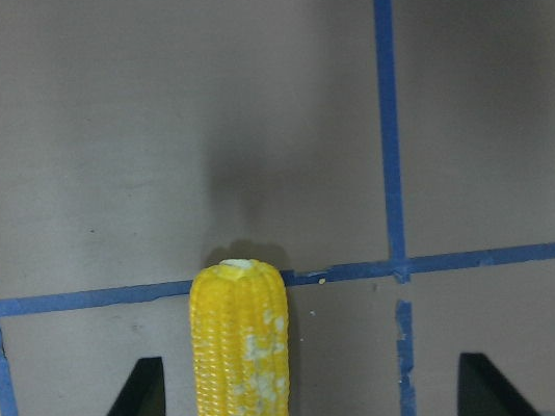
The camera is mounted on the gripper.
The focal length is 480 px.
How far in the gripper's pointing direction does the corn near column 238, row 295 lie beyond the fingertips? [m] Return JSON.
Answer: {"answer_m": 0.078}
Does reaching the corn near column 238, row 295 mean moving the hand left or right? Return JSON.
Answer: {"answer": "left"}
